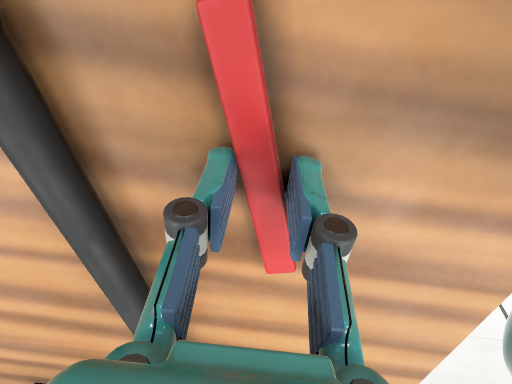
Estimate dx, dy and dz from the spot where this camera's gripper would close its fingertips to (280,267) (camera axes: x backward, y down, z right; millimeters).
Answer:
(-36, 44, 11)

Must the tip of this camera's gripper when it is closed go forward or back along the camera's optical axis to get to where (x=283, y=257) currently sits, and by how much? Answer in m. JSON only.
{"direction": "forward", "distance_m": 0.031}

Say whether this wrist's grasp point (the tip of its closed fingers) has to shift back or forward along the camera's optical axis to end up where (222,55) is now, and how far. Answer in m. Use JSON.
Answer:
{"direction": "back", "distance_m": 0.030}

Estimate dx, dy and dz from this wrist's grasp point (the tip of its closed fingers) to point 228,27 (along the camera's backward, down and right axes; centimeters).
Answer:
(3.6, -5.5, -1.2)

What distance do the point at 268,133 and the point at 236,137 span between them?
1.3 cm

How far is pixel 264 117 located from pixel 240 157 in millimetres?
21

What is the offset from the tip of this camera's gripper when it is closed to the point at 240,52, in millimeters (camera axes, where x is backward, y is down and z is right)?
(31, -48, -8)

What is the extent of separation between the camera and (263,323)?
231 millimetres

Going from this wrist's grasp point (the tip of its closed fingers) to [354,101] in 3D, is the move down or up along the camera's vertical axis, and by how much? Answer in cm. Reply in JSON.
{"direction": "up", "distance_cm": 3.7}

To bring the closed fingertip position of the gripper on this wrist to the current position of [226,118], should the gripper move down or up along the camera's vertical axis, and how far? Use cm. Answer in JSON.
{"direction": "up", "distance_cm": 2.9}

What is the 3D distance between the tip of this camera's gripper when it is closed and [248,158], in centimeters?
1.6

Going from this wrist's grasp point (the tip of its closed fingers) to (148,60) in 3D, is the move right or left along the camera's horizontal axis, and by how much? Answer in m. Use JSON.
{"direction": "left", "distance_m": 0.046}

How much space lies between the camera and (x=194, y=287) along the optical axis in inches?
3.98

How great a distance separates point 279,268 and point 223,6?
0.131 m

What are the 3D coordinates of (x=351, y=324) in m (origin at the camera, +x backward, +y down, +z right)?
(-0.076, 0.034, 0.024)

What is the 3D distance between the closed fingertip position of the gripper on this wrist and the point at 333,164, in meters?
0.037

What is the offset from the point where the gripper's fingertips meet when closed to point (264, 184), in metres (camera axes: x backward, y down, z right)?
(-0.002, -0.003, 0.001)

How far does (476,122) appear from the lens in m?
0.127

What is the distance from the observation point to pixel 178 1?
10.7 cm

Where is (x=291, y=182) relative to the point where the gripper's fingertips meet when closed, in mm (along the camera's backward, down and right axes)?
(0, -4, 14)
